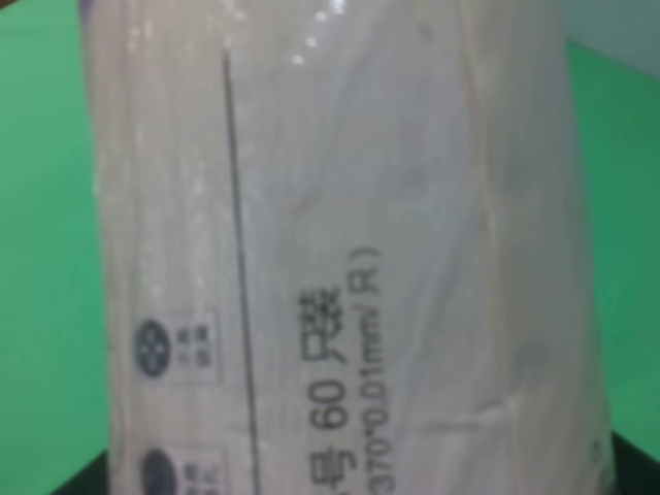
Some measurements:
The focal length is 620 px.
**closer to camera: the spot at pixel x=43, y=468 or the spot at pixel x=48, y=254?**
The spot at pixel x=43, y=468, I think.

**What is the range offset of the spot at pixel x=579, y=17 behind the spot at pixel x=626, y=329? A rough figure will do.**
by 5 inches

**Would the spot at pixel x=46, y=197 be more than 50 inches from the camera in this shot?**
no

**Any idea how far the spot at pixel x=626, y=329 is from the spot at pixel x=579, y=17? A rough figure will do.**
I get 11 inches.

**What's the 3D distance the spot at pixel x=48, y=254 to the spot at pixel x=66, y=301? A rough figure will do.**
That's roughly 2 inches.

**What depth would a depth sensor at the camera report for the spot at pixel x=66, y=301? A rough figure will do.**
Estimated at 17 inches.

